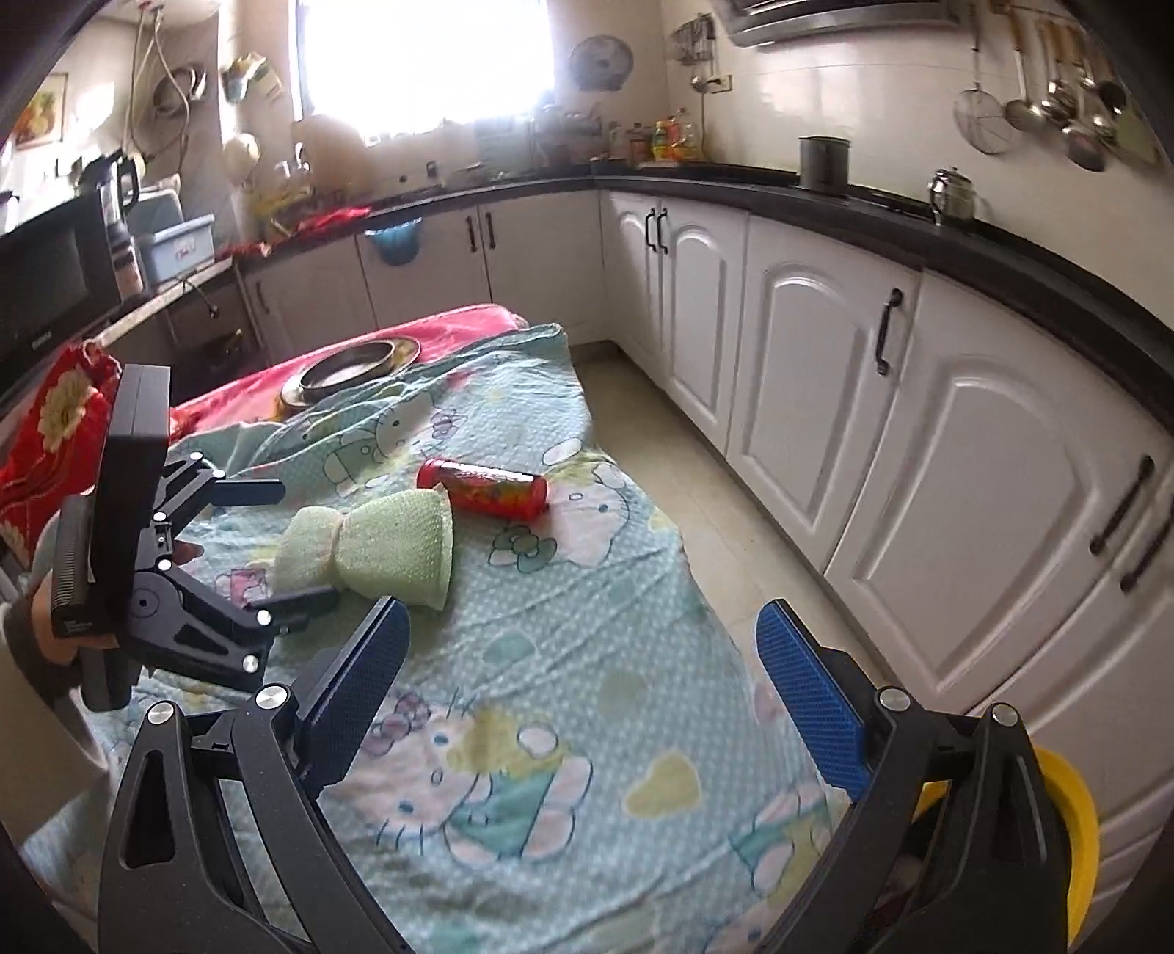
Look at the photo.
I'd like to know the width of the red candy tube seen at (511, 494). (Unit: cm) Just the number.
3
